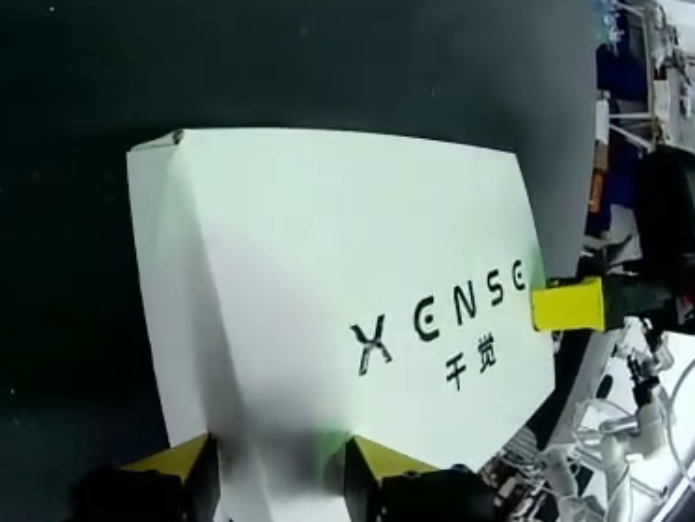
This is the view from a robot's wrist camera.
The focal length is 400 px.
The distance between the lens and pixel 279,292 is 10.1cm.
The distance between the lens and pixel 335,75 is 16.1cm.
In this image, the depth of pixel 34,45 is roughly 7.8cm.
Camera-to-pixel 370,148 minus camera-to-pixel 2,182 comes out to 4.7cm.
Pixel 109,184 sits 10.8cm from the camera.
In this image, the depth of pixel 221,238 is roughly 9.1cm.
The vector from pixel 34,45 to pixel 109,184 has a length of 5.5cm.
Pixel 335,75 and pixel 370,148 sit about 5.5cm from each other.
